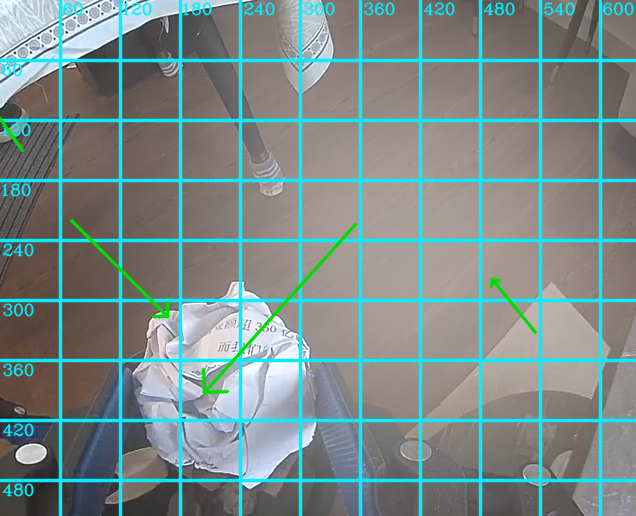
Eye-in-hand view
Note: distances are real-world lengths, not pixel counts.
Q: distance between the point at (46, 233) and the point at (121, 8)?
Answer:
0.610 metres.
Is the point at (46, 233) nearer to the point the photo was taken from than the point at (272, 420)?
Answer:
No.
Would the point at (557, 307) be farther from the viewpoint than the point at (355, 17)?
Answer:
No.
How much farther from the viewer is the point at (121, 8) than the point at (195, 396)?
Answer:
0.253 metres.
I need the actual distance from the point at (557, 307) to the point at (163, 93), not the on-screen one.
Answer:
1.038 metres.
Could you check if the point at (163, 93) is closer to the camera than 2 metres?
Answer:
Yes.
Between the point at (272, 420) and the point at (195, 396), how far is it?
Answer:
0.020 metres.
